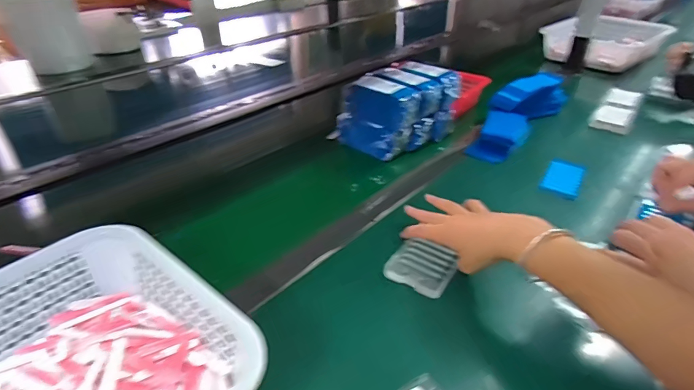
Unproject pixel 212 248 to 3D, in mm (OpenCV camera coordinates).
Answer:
(-206, 82, 616)

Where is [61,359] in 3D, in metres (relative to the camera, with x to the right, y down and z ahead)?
(-0.260, 0.150, 0.366)

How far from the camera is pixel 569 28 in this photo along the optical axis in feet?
3.270

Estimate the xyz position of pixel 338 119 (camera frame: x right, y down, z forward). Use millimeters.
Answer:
(-17, -140, 749)

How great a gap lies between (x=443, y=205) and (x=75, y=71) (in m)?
1.148

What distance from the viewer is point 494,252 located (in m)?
0.407

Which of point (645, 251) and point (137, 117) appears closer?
point (645, 251)

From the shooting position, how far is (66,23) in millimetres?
1083

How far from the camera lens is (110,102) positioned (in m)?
1.264

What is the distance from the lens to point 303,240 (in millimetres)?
648

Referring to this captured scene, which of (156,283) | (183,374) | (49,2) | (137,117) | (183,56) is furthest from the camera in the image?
(183,56)

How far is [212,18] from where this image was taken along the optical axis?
64.23 inches

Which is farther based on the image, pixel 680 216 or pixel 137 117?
pixel 137 117

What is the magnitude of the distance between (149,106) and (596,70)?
135.9 centimetres

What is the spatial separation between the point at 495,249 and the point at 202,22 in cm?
162.7

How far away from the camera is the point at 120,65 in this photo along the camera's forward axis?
49.54 inches

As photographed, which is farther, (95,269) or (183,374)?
(95,269)

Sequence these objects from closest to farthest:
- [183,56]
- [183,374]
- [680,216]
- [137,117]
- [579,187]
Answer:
[183,374]
[680,216]
[579,187]
[137,117]
[183,56]

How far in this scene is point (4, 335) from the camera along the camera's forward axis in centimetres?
37.4

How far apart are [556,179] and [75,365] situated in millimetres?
678

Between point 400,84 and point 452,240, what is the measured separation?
0.334 metres

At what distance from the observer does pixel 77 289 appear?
41.3 cm

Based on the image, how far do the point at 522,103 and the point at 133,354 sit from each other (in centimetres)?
78.6
